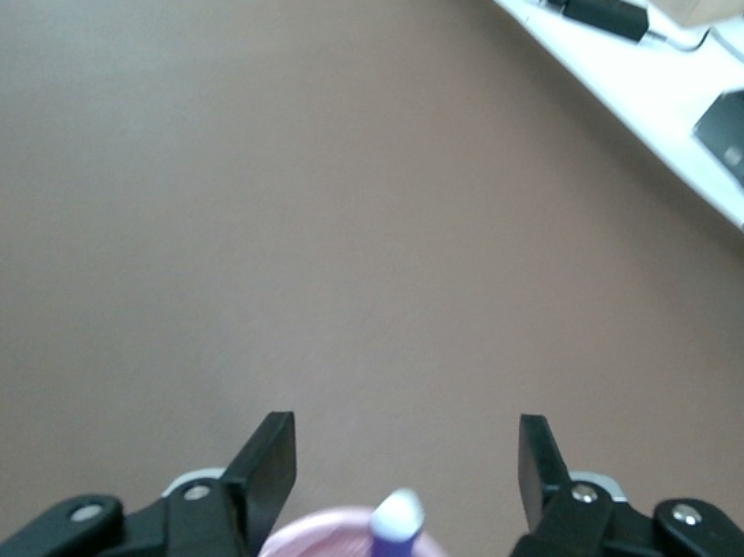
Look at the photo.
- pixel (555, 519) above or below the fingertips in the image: Below.
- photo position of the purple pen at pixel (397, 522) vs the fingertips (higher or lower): Lower.
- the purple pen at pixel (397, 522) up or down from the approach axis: Down.
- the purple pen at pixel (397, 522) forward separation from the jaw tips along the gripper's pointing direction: 54 mm.
